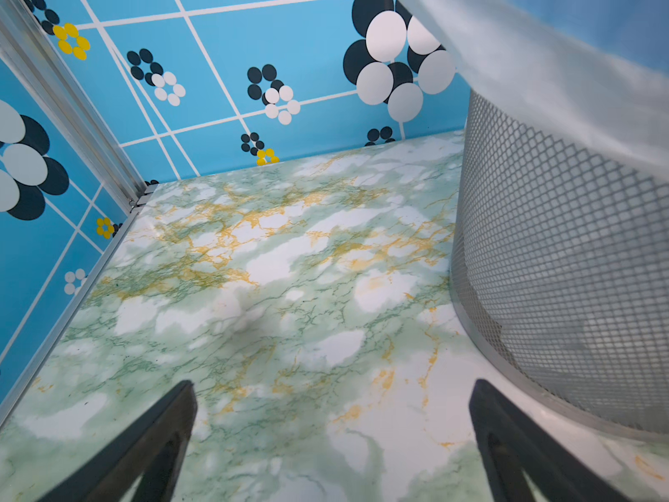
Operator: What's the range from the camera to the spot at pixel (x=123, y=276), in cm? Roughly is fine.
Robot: Somewhere near 33 cm.
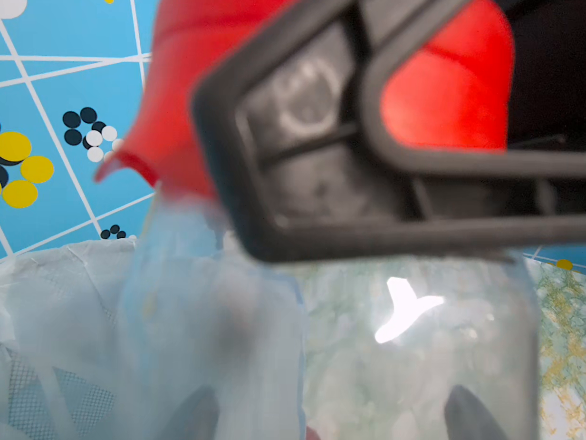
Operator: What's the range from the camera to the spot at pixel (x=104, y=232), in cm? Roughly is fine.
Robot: Somewhere near 53 cm.
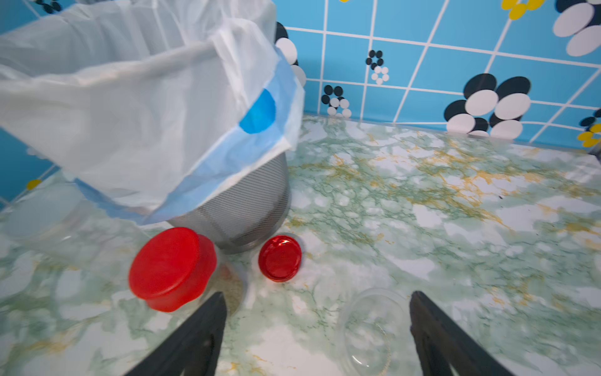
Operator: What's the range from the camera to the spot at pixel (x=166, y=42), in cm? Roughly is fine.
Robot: Somewhere near 28 cm.
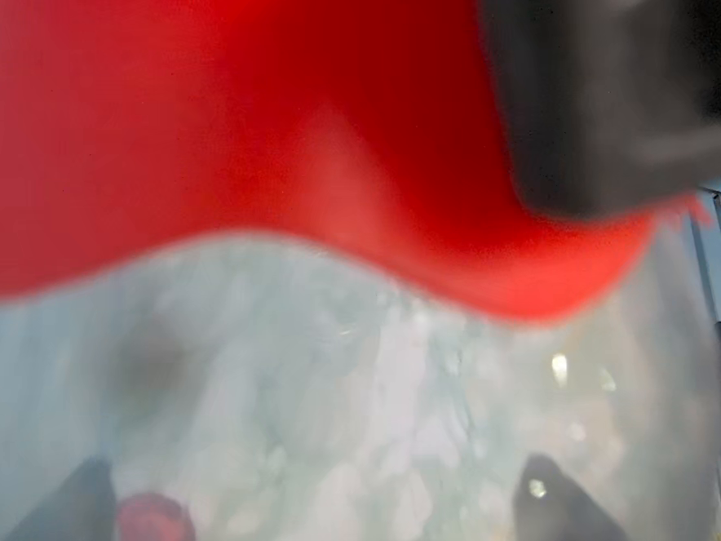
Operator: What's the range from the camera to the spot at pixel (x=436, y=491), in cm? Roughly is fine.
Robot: Somewhere near 8 cm.
